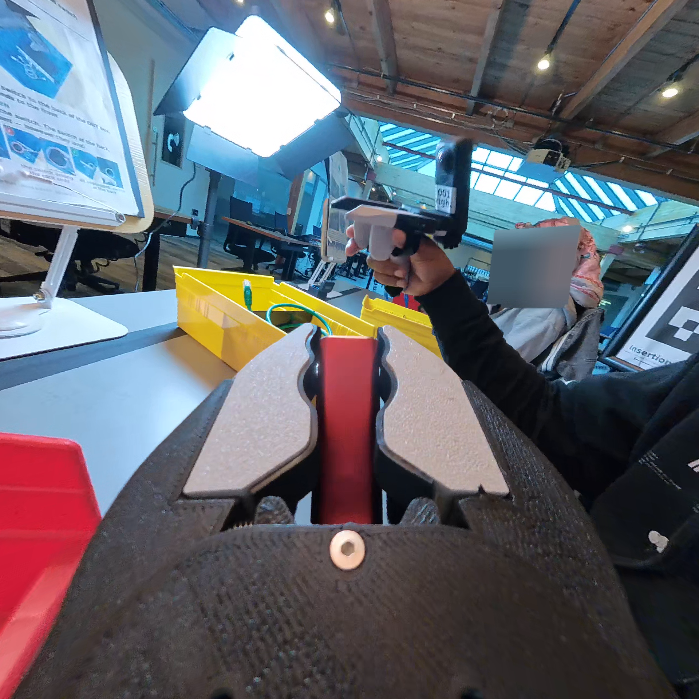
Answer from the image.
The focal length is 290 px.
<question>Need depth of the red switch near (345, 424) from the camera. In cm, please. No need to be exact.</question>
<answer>11</answer>
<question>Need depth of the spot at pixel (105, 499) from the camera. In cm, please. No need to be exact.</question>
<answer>22</answer>
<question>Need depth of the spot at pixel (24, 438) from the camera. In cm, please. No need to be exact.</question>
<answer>13</answer>
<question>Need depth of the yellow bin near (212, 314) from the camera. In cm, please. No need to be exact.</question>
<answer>44</answer>
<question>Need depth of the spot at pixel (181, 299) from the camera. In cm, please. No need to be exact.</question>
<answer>48</answer>
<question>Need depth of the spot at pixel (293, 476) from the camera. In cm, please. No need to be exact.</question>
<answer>7</answer>
